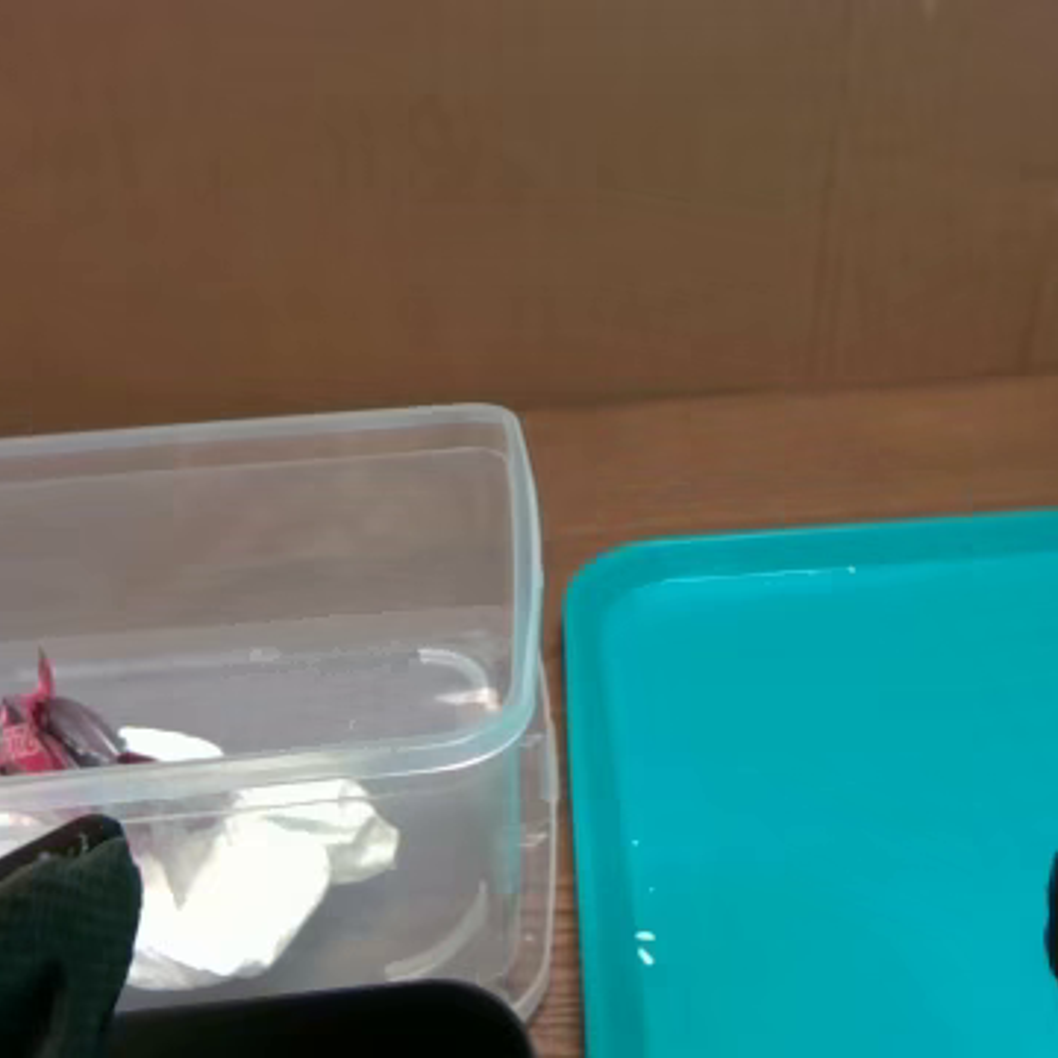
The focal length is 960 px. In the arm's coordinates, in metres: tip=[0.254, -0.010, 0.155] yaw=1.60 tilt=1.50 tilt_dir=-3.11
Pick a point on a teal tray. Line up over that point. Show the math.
Teal tray: pixel (886, 703)
Going straight down, the gripper lands: below the picture
Error right in the picture ≈ 0.102 m
Error up in the picture ≈ 0.211 m
Picture right, in the arm's axes = (cos(yaw), sin(yaw)) = (cos(1.60), sin(1.60)) = (-0.029, 1.000)
Picture up, in the arm's axes = (-sin(yaw), cos(yaw)) = (-1.000, -0.029)
Move = error right × picture right + error up × picture up = 0.102 × (-0.029, 1.000) + 0.211 × (-1.000, -0.029) = (-0.214, 0.096) m
Goal = tip + move = (0.254, -0.010) + (-0.214, 0.096) = (0.040, 0.086) m
Distance to move = √((-0.214)² + 0.096²) = 0.235 m
Lined up to begin with (within 0.02 m)? 0.235 ≥ 0.02, so no
